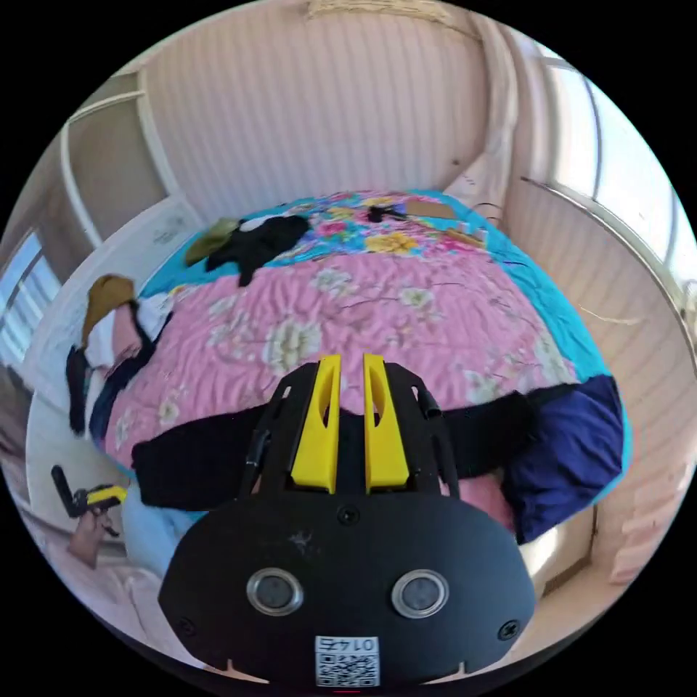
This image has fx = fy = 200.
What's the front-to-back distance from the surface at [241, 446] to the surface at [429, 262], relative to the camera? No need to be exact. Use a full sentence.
Relative to the camera, the surface at [429, 262] is deeper than the surface at [241, 446] by 319 mm.
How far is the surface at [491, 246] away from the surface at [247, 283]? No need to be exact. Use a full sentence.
The segment joining the surface at [491, 246] and the surface at [247, 283] has a length of 1172 mm.
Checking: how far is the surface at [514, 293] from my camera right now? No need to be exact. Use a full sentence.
The estimated depth of the surface at [514, 293] from the camera is 590 mm.
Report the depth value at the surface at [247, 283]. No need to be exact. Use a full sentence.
From the lens, the surface at [247, 283] is about 761 mm away.
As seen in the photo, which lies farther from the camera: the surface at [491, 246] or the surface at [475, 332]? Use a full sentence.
In this photo, of the surface at [491, 246] and the surface at [475, 332], the more distant one is the surface at [491, 246].
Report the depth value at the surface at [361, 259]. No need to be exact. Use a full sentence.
The estimated depth of the surface at [361, 259] from the camera is 765 mm.
